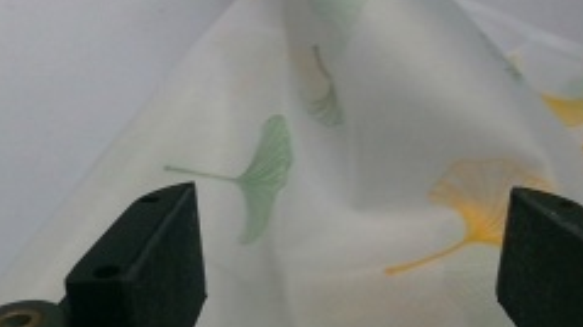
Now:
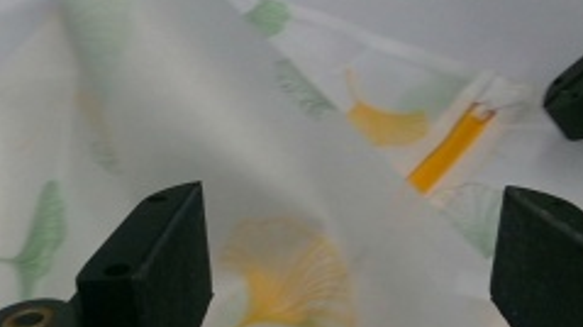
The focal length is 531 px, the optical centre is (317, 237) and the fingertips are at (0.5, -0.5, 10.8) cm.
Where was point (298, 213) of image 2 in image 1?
[518, 154]
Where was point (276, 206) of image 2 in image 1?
[498, 147]
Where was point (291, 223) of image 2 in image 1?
[509, 162]
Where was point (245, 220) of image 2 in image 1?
[462, 160]
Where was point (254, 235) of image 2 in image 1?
[469, 173]
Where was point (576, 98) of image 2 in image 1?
out of view
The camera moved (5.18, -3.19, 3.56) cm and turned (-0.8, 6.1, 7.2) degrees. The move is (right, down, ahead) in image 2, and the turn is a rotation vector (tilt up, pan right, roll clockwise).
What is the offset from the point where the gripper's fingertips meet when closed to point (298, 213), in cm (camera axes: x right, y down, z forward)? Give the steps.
In image 1: (518, 154)
Lens distortion: small
Corrected for the turn = (518, 154) rotated by (0.8, -6.1, -7.2) degrees = (444, 129)
Disparity in x = 444 - 298 = 146 px
Pixels from centre = 444 - 317 = 127 px
Depth = (focal length * move right - pixels from centre * move ahead) / disparity = (531 * 5.18 - 127 * 3.56) / 146 = (2750.58 - 452.12) / 146 = 2298.46 / 146 = 15.7 cm
Right of the camera = (x - centre x) * depth / focal length = (298 - 317) * 15.7 / 531 = -0.6 cm
Down from the camera = (y - centre y) * depth / focal length = (213 - 237) * 15.7 / 531 = -0.7 cm
Offset = (right, down, depth) - fingertips = (-0.6, -0.7, 15.7) - (0.5, -0.5, 10.8) = (-1.1, -0.2, 4.9) cm
Between the fingers? no
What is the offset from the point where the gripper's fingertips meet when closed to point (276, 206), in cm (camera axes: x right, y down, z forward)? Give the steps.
In image 1: (498, 147)
Lens distortion: small
Corrected for the turn = (498, 147) rotated by (0.8, -6.1, -7.2) degrees = (425, 124)
Disparity in x = 425 - 276 = 149 px
Pixels from centre = 425 - 317 = 108 px
Depth = (focal length * move right - pixels from centre * move ahead) / disparity = (531 * 5.18 - 108 * 3.56) / 149 = (2750.58 - 384.48) / 149 = 2366.1 / 149 = 15.9 cm
Right of the camera = (x - centre x) * depth / focal length = (276 - 317) * 15.9 / 531 = -1.2 cm
Down from the camera = (y - centre y) * depth / focal length = (206 - 237) * 15.9 / 531 = -0.9 cm
Offset = (right, down, depth) - fingertips = (-1.2, -0.9, 15.9) - (0.5, -0.5, 10.8) = (-1.7, -0.4, 5.1) cm
Between the fingers? no
